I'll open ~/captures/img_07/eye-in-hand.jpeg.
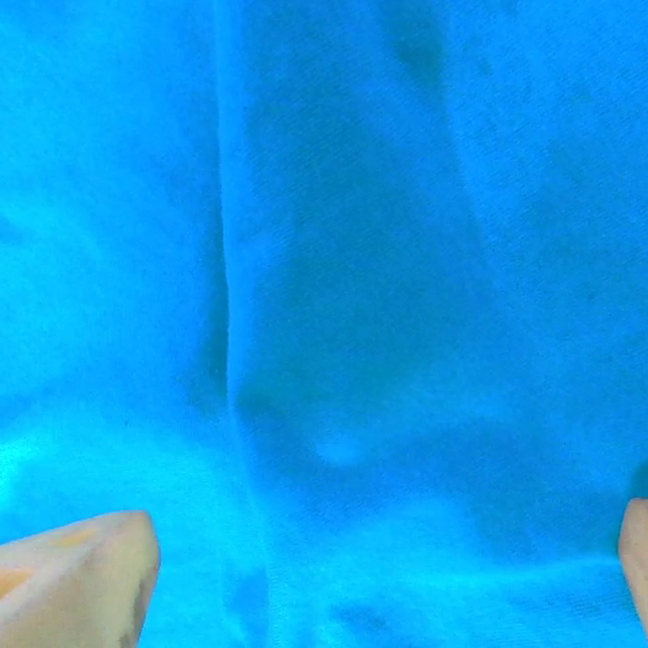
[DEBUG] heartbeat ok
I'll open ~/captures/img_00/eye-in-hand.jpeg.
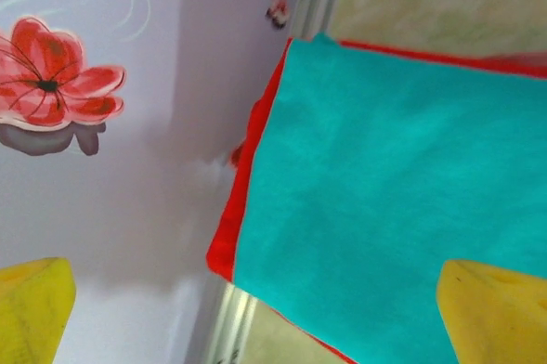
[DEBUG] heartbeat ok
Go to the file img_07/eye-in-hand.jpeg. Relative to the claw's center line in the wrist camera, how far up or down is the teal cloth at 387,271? 1.6 inches up
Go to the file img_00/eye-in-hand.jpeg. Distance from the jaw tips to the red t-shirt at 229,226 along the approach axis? 5.4 inches
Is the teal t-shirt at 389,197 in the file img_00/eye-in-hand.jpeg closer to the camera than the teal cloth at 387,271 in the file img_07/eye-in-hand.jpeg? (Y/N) N
